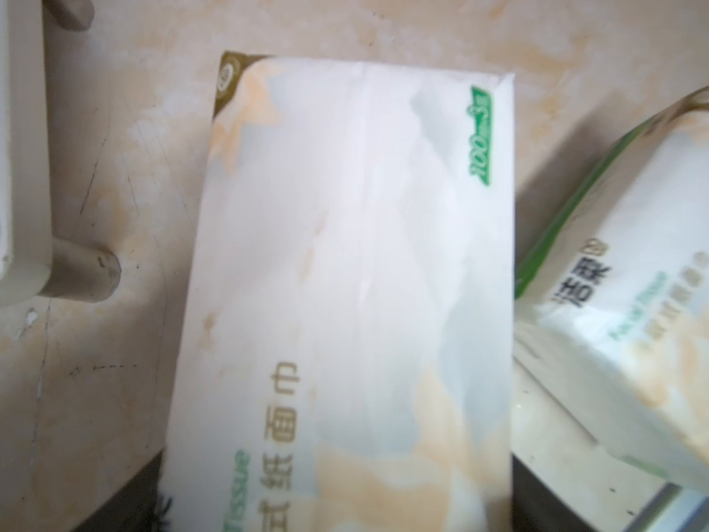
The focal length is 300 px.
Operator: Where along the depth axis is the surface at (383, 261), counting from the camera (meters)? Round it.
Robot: 0.07 metres
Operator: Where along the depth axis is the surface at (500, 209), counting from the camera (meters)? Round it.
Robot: 0.07 metres
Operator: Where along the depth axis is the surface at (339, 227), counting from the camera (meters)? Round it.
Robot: 0.07 metres
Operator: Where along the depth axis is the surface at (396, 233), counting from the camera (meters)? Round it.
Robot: 0.07 metres
